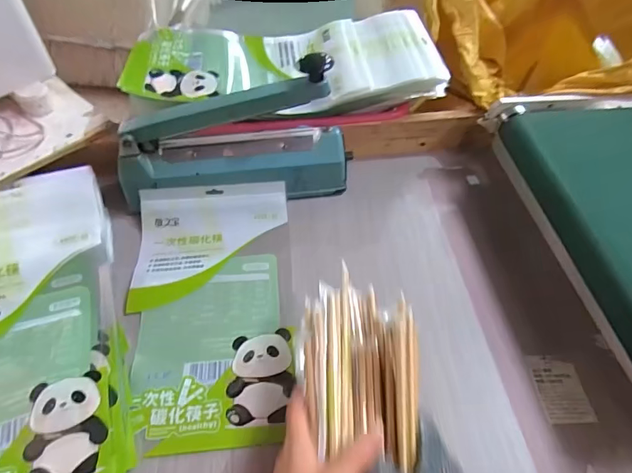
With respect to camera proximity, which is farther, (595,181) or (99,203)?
(595,181)

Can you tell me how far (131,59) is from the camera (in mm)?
604

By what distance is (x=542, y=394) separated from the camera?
43.9 centimetres

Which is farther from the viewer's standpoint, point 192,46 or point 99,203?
point 192,46

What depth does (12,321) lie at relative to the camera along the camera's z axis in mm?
455

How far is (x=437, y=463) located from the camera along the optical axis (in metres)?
0.32

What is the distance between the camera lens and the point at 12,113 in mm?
599

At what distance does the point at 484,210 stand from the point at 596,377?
0.24 m

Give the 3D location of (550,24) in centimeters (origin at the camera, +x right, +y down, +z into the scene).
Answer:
(45.8, -41.6, 83.3)

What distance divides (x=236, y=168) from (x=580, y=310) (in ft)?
1.49

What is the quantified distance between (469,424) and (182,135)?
0.47 m

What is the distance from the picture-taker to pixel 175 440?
401 millimetres

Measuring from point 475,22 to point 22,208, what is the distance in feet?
2.37

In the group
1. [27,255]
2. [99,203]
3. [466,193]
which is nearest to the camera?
[27,255]

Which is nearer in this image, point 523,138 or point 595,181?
point 523,138

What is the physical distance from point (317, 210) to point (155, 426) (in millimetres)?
329

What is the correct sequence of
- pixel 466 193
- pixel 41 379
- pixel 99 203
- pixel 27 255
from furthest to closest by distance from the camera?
pixel 466 193
pixel 99 203
pixel 27 255
pixel 41 379

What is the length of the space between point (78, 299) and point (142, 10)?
24.15 inches

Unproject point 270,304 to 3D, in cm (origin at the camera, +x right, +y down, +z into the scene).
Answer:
(-5.4, 8.1, 50.1)

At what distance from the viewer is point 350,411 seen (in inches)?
13.91

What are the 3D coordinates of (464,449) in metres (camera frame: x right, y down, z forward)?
(0.142, 0.203, 0.406)

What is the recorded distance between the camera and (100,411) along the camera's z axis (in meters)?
0.40

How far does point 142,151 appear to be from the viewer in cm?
53.7
